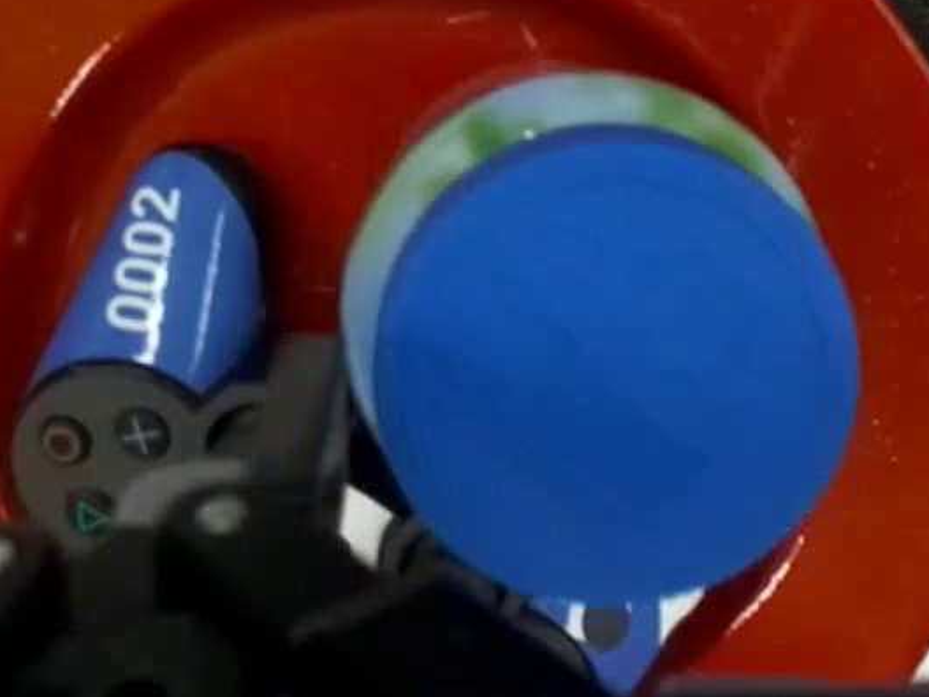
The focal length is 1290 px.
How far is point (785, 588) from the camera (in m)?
0.284
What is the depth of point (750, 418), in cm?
15.7
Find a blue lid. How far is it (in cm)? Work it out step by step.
Location: (614, 324)
Edges: (377, 389), (853, 338)
Size in pixels = √((853 − 377)² + (389 − 338)²) = 479 px
Real size ≈ 5.8 cm
Depth = focal length × real size ÷ size in pixels = 1290 × 5.8 ÷ 479 = 15.6 cm
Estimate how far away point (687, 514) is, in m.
0.161
